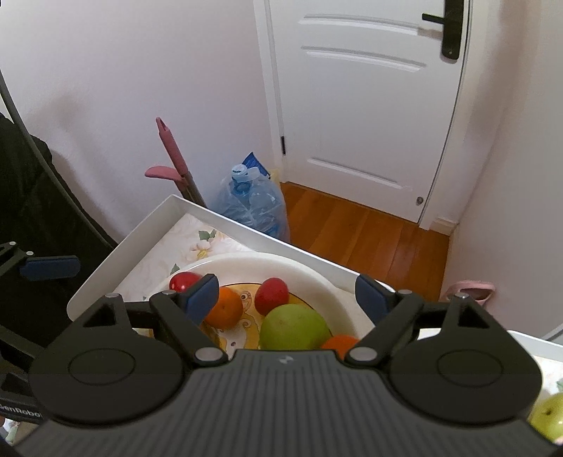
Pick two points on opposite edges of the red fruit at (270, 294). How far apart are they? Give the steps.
True size ≈ 3.2 cm
Opposite edges: (254, 304), (287, 286)
Size in pixels = √((287 - 254)² + (304 - 286)²) = 38 px
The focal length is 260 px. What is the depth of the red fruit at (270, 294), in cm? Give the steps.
Distance from the camera = focal length × true size / size in pixels = 260 × 3.2 / 38 = 21.9 cm
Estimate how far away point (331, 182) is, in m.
1.33
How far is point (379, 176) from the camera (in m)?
1.15
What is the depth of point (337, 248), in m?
1.17
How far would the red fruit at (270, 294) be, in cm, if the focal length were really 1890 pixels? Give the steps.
Distance from the camera = focal length × true size / size in pixels = 1890 × 3.2 / 38 = 159.2 cm
